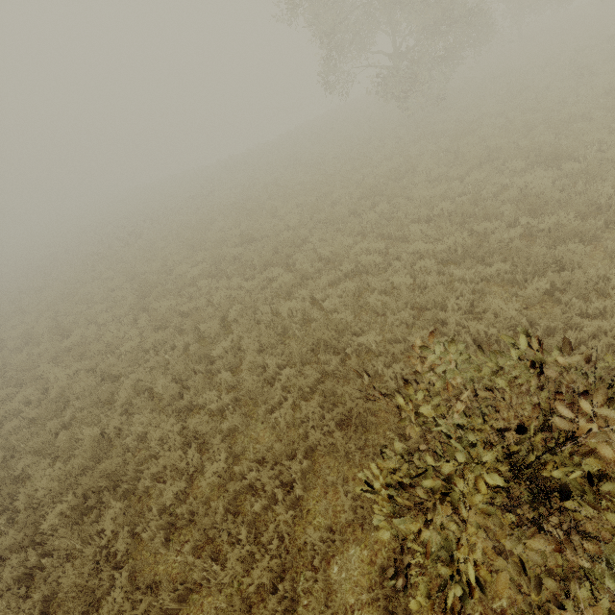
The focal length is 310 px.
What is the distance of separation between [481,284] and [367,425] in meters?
3.84

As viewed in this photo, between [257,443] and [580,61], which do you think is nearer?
[257,443]

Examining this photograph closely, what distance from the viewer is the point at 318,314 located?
7562mm

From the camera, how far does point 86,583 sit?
440 cm

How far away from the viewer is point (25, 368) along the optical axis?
11.0 metres

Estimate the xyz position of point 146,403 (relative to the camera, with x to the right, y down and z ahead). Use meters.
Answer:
(-3.67, 2.18, 7.01)

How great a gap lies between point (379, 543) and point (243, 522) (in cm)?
205

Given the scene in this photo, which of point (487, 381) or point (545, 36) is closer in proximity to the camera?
point (487, 381)

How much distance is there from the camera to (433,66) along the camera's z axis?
1702 cm

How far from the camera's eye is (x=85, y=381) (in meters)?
8.61

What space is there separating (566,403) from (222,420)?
5.89 m

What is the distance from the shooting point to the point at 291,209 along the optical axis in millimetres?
13664

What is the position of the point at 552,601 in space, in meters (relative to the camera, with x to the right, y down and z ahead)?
(1.32, 1.58, 1.65)

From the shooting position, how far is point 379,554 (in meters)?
3.85

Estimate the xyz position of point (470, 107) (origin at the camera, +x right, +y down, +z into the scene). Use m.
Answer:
(8.20, -10.08, 15.48)

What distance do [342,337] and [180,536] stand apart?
448cm

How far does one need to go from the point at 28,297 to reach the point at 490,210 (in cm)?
2448

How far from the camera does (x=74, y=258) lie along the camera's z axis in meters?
23.4

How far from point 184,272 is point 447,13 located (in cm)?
1694

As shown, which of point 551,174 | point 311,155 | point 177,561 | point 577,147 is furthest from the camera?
point 311,155

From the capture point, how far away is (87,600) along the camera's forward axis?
4410 mm

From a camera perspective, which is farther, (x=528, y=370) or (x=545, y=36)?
(x=545, y=36)

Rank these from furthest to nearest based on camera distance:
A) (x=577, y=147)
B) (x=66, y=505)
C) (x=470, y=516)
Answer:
(x=577, y=147)
(x=66, y=505)
(x=470, y=516)
